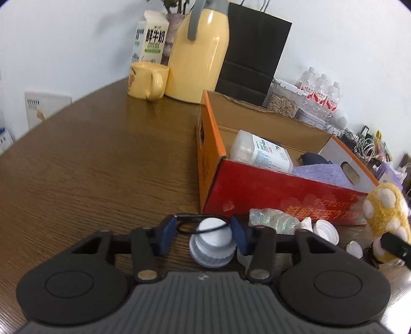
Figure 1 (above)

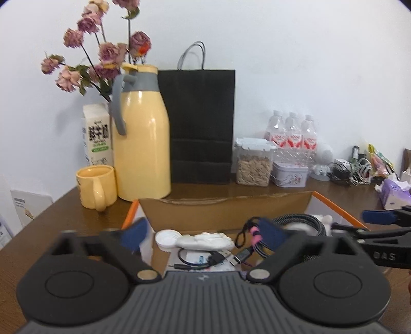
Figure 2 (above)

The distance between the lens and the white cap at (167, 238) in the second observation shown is 28 centimetres.
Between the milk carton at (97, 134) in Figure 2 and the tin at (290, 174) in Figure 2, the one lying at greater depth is the tin.
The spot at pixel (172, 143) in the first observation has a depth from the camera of 29 centimetres.
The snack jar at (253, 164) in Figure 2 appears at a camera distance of 53 centimetres.
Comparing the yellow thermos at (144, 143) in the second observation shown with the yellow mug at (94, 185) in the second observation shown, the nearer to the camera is the yellow mug.
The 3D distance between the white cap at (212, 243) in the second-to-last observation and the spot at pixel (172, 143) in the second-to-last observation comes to 19 centimetres.
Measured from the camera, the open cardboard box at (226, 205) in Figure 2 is 31 centimetres away.
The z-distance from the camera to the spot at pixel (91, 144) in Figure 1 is 23 centimetres.
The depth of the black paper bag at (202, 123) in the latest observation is 52 centimetres.
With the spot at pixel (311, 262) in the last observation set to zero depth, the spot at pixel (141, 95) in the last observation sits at 31 centimetres.
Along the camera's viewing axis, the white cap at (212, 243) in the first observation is 14 centimetres out.
